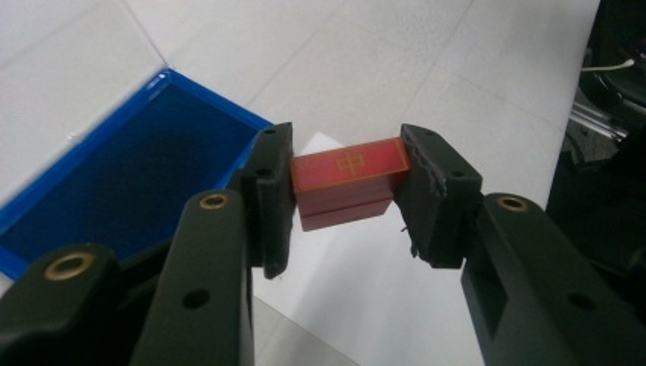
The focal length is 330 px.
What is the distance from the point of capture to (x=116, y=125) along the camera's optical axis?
0.18m

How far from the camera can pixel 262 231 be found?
0.08m

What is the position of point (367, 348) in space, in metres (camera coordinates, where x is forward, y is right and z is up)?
(0.161, 0.022, -0.081)

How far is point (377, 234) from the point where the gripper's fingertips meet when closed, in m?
0.09

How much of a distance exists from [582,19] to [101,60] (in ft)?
1.34

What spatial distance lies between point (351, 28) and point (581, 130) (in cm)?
154.2

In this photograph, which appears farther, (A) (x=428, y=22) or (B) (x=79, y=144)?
(A) (x=428, y=22)

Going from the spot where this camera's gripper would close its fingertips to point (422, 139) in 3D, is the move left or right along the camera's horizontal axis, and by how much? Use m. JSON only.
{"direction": "right", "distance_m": 0.025}

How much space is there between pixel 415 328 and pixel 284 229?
117mm

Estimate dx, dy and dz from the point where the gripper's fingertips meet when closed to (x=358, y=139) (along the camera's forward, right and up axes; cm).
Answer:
(10.9, 1.9, 2.4)

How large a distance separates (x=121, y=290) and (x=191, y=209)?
0.067ft

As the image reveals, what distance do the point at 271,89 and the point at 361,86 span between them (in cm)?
6.4

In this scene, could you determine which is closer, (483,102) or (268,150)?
(268,150)

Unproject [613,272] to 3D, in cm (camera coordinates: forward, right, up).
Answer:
(6.9, 6.1, -1.9)

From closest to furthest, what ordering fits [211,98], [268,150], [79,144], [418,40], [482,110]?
[268,150]
[79,144]
[211,98]
[482,110]
[418,40]

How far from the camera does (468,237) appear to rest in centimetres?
8.3

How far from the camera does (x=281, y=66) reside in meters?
0.24

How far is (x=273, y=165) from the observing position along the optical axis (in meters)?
0.09

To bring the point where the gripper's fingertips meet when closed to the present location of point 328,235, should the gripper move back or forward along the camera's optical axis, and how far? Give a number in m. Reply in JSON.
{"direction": "forward", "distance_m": 0.077}

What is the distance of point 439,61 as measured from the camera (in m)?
0.26

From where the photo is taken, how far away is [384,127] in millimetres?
224

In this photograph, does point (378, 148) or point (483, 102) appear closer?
point (378, 148)

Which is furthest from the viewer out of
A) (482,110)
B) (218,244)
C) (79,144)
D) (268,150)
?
(482,110)

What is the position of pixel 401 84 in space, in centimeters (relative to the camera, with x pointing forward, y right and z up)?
(24.4, 5.8, 7.3)

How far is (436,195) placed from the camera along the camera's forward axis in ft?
0.28

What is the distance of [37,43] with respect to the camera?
0.22 metres

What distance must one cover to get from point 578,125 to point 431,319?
1624 mm
